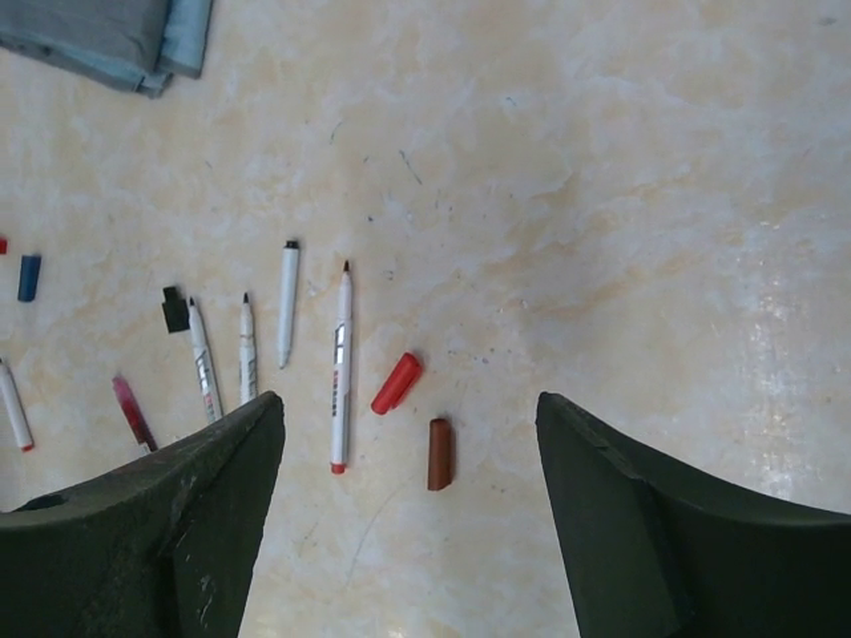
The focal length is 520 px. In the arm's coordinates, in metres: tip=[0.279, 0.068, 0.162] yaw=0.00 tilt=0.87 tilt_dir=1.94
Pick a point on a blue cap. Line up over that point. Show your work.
Blue cap: at (31, 262)
Going straight down, the gripper lands at: (522, 342)
Offset right in the picture: about -0.408 m
Offset up in the picture: about 0.046 m
Picture right, in the arm's axes = (cos(yaw), sin(yaw)) = (cos(0.00), sin(0.00)) = (1.000, 0.000)
Picture up, in the arm's axes = (-sin(yaw), cos(yaw)) = (0.000, 1.000)
Move = offset right * picture right + offset up * picture up = -0.408 * (1.000, 0.000) + 0.046 * (0.000, 1.000) = (-0.408, 0.046) m
Target = tip + move = (0.279, 0.068) + (-0.408, 0.046) = (-0.129, 0.114) m
Length of the move = sqrt((-0.408)^2 + 0.046^2) = 0.411 m
Lined up before the move (within 0.02 m)? 0.411 >= 0.02, so no
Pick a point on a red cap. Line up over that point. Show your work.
Red cap: at (406, 372)
Going straight down, the gripper lands at: (522, 342)
Offset right in the picture: about -0.066 m
Offset up in the picture: about -0.021 m
Picture right, in the arm's axes = (cos(yaw), sin(yaw)) = (cos(0.00), sin(0.00)) = (1.000, 0.000)
Picture up, in the arm's axes = (-sin(yaw), cos(yaw)) = (0.000, 1.000)
Move = offset right * picture right + offset up * picture up = -0.066 * (1.000, 0.000) + (-0.021) * (0.000, 1.000) = (-0.066, -0.021) m
Target = tip + move = (0.279, 0.068) + (-0.066, -0.021) = (0.213, 0.047) m
Length of the move = sqrt((-0.066)^2 + (-0.021)^2) = 0.069 m
Lined up before the move (within 0.02 m)? 0.069 >= 0.02, so no
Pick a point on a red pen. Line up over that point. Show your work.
Red pen: at (128, 404)
Going straight down, the gripper lands at: (522, 342)
Offset right in the picture: about -0.307 m
Offset up in the picture: about -0.065 m
Picture right, in the arm's axes = (cos(yaw), sin(yaw)) = (cos(0.00), sin(0.00)) = (1.000, 0.000)
Picture up, in the arm's axes = (-sin(yaw), cos(yaw)) = (0.000, 1.000)
Move = offset right * picture right + offset up * picture up = -0.307 * (1.000, 0.000) + (-0.065) * (0.000, 1.000) = (-0.307, -0.065) m
Target = tip + move = (0.279, 0.068) + (-0.307, -0.065) = (-0.028, 0.003) m
Length of the move = sqrt((-0.307)^2 + (-0.065)^2) = 0.314 m
Lined up before the move (within 0.02 m)? 0.314 >= 0.02, so no
